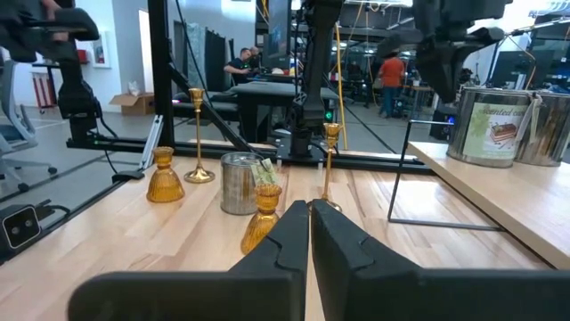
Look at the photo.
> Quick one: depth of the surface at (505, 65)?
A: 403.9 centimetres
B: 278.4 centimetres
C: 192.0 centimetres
A
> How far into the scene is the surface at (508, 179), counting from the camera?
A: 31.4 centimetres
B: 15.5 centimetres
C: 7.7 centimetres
A
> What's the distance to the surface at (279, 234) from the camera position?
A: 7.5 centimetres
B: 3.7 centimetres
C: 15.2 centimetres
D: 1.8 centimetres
A
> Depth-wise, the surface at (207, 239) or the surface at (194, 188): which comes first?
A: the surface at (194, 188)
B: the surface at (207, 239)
B
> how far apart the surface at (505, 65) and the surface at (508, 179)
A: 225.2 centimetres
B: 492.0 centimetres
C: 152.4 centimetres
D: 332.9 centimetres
B
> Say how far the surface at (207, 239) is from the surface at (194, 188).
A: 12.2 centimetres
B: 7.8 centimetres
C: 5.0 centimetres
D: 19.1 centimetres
D
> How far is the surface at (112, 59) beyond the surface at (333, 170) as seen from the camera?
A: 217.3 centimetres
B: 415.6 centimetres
B
